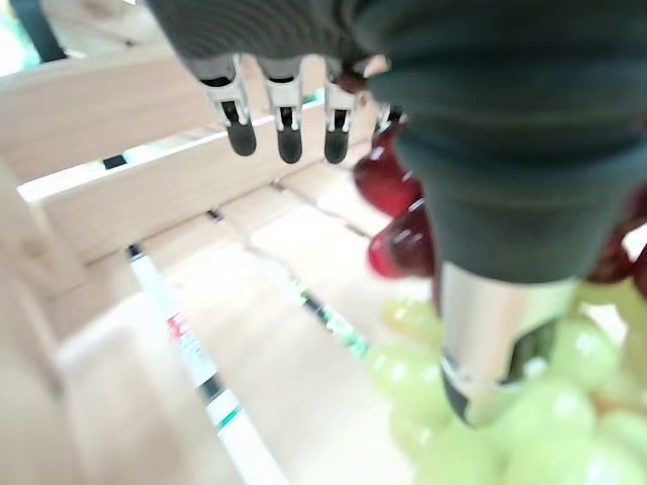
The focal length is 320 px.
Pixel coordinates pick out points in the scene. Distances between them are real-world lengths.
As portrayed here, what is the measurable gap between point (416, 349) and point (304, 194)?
280mm

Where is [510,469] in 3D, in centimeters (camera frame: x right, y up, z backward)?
(5.0, -5.8, -8.8)

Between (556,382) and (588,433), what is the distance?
0.049 feet

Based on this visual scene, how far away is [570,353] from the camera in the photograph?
0.327 feet

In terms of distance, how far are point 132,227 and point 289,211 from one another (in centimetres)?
15.5

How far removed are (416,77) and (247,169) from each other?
340 mm

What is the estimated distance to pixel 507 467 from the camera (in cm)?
9.0

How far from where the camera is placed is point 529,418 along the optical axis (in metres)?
0.091

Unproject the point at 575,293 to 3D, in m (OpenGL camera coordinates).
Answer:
(0.088, -0.012, -0.114)

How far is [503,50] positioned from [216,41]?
0.059 m

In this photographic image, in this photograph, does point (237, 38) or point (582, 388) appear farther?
point (582, 388)

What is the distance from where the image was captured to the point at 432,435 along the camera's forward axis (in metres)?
0.109

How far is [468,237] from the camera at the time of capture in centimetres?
6.0

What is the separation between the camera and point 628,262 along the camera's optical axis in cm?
10.5

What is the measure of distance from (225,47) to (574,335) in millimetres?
129

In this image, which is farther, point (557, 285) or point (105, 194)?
point (105, 194)

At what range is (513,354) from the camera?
0.072 metres

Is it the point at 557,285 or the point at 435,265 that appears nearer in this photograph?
the point at 557,285

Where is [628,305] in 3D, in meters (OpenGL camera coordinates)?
(0.107, -0.016, -0.114)

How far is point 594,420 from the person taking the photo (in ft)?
0.297

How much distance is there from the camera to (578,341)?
101mm

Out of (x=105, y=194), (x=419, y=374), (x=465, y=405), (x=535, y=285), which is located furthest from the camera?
(x=105, y=194)

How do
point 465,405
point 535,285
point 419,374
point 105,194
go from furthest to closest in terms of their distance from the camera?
point 105,194
point 419,374
point 465,405
point 535,285
